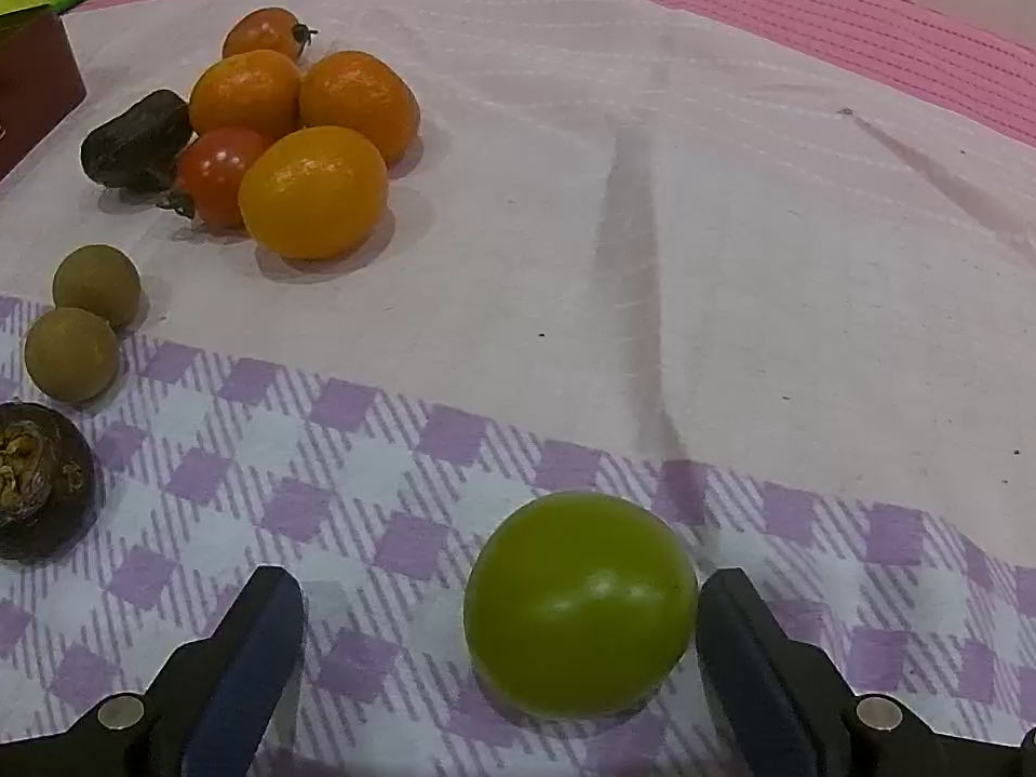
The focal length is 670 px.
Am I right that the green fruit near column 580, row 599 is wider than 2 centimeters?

Yep.

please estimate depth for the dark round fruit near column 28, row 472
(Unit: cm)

11.7 centimeters.

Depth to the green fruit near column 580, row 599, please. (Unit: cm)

9.2 centimeters.

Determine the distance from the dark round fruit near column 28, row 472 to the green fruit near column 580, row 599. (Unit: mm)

115 millimeters.

